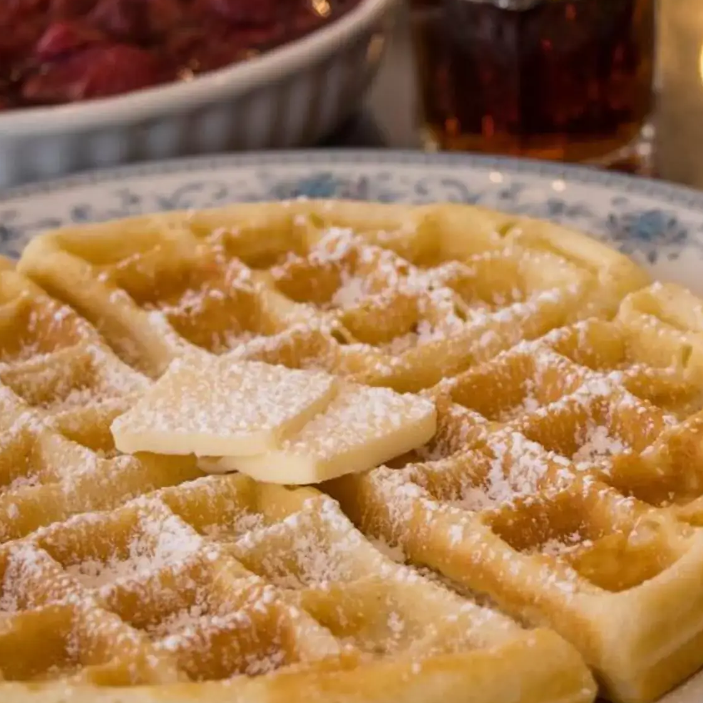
<question>distance from camera to the glass jar of syrup at [538, 20]? [mm]</question>
<answer>569 mm</answer>
<question>What depth would a depth sensor at the camera report for the pat of butter at [341, 437]? [mm]</question>
<answer>462 mm</answer>
<question>Along the viewing direction, how far away is the white ceramic ramekin at [99, 124]? [mm]</question>
<answer>563 mm</answer>
